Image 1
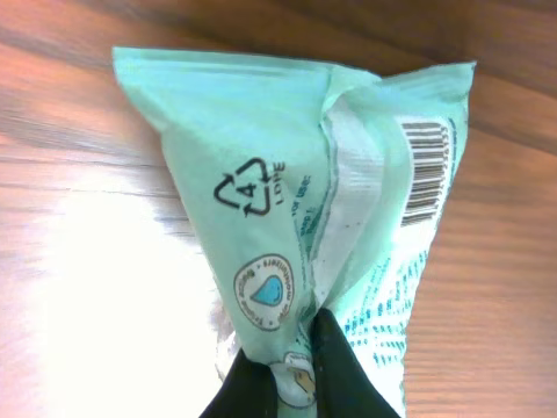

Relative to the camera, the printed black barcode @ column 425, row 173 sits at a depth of nine centimetres.
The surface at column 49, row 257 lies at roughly eleven centimetres from the camera.
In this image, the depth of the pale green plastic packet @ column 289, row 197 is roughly eight centimetres.
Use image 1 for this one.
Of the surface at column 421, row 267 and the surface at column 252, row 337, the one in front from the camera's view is the surface at column 252, row 337.
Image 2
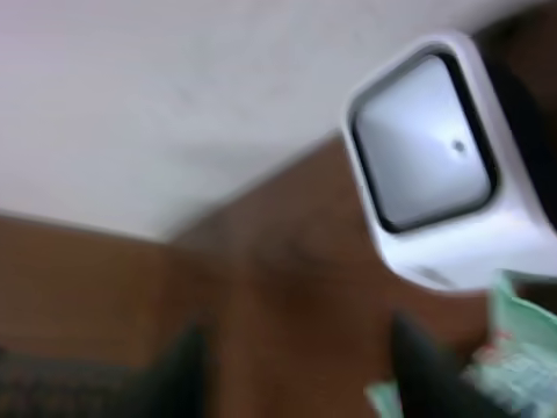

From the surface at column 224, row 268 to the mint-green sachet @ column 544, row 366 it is forty centimetres.
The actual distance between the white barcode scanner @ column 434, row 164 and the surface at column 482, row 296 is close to nine centimetres.
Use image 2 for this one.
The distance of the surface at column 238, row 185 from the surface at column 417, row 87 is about thirty-seven centimetres.
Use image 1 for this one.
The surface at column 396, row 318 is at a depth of eleven centimetres.
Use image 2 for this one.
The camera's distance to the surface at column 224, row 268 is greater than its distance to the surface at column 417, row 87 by thirty-four centimetres.
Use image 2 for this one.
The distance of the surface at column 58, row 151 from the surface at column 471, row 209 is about forty-eight centimetres.
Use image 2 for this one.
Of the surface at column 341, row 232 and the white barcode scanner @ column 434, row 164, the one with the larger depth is the surface at column 341, row 232.
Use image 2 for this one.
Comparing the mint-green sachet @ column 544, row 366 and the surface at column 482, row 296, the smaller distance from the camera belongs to the mint-green sachet @ column 544, row 366.
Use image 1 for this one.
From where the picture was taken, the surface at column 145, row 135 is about ten centimetres away.
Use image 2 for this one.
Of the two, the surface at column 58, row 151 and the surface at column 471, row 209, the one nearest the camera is the surface at column 471, row 209.
